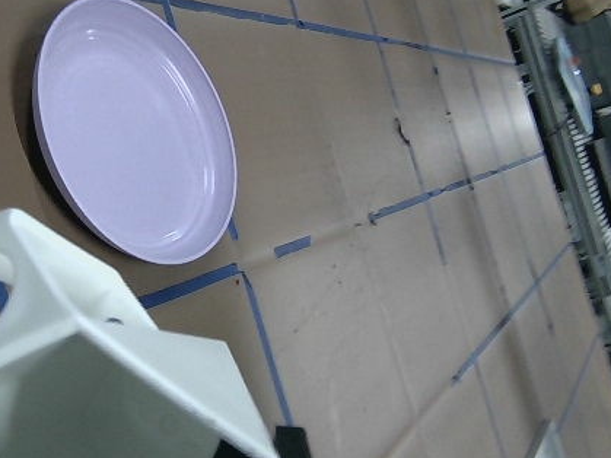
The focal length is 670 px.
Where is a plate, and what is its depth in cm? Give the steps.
Position in the image: (129, 114)
Edge pixels: (70, 6), (196, 257)
Span in pixels = sqrt((196 - 70)^2 + (257 - 6)^2) = 281 px
Real span: about 19.3 cm
Depth = focal length * real span / span in pixels = 670 * 19.3 / 281 = 46.0 cm
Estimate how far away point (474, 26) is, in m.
1.45
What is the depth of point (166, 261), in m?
0.46
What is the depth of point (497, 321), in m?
1.09
